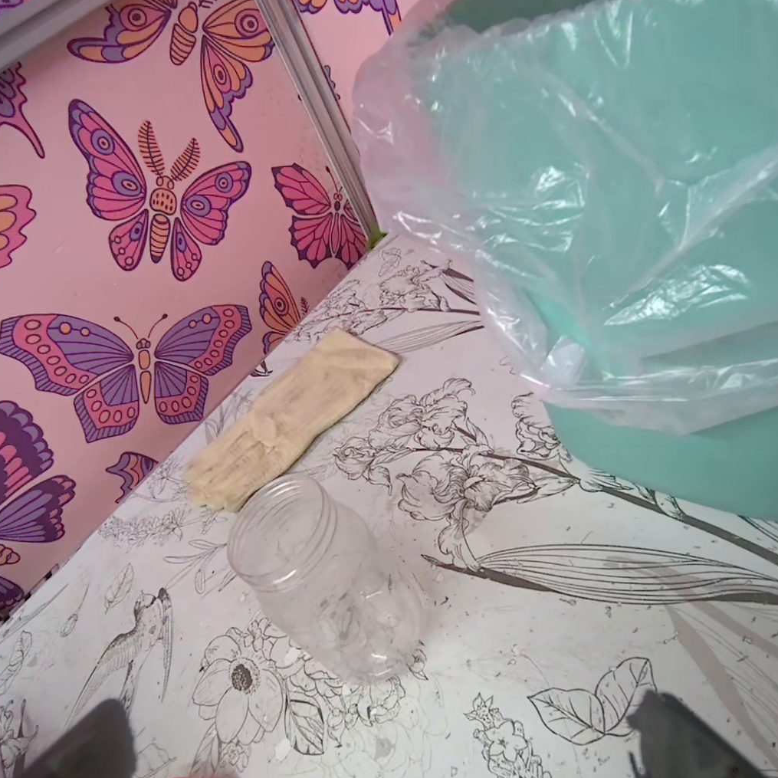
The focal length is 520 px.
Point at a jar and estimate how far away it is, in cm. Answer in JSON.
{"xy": [336, 591], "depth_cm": 27.4}
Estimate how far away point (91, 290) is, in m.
0.615
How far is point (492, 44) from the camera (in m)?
0.170
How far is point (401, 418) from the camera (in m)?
0.489
